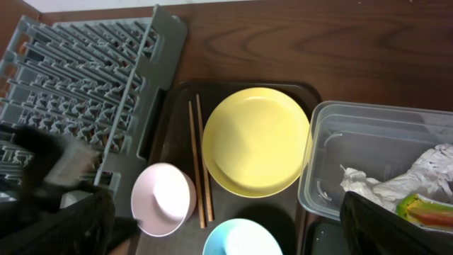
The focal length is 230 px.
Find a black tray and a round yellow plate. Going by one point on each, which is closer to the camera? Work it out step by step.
Black tray: pixel (271, 210), depth ≈ 36.1 cm
Round yellow plate: pixel (255, 134), depth ≈ 40.2 cm
Depths: 36.1 < 40.2
Closer to the camera: black tray
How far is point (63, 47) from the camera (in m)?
0.589
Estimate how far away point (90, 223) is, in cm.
8.1
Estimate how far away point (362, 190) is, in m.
0.304
